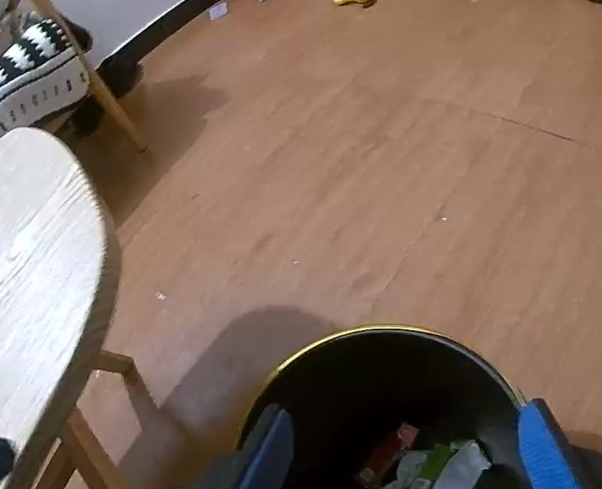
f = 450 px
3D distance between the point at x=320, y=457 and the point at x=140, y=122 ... 122.3 centimeters
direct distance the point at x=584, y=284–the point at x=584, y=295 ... 1.9 centimeters
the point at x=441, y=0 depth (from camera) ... 118.4 centimeters
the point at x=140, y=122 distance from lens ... 134.3 centimeters
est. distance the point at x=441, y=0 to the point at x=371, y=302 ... 104.5 centimeters
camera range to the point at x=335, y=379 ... 39.3 centimeters
